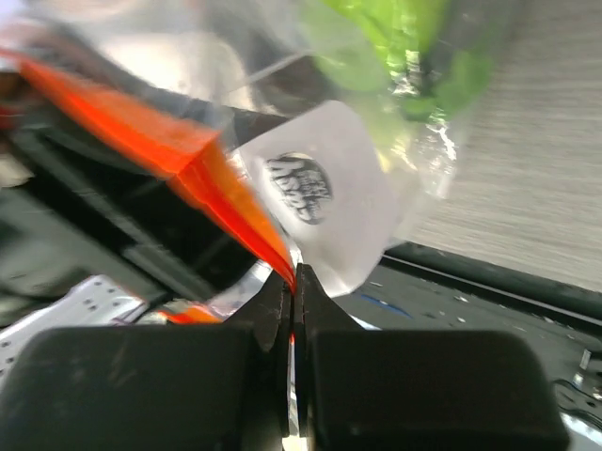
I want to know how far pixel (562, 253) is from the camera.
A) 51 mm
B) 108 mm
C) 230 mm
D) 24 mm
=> C
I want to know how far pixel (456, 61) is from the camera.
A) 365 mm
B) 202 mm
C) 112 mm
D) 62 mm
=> B
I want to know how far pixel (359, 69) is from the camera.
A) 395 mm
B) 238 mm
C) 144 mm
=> B
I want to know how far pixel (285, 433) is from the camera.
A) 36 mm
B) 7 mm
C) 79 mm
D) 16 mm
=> C
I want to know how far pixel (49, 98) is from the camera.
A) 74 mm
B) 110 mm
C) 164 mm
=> B
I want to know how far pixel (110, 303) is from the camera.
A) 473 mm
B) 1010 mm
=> A
